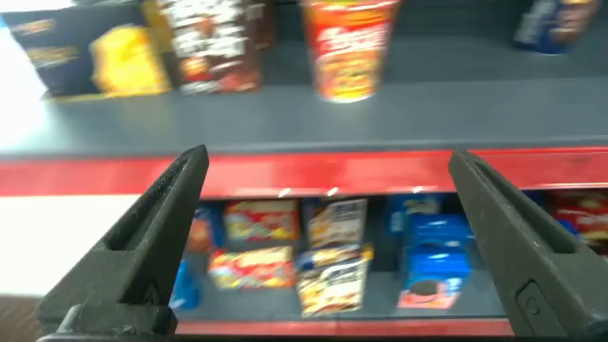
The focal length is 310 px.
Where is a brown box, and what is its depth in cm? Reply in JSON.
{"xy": [212, 27], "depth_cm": 33.4}
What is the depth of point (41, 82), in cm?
38.7
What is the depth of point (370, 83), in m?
0.355
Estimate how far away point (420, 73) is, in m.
0.415
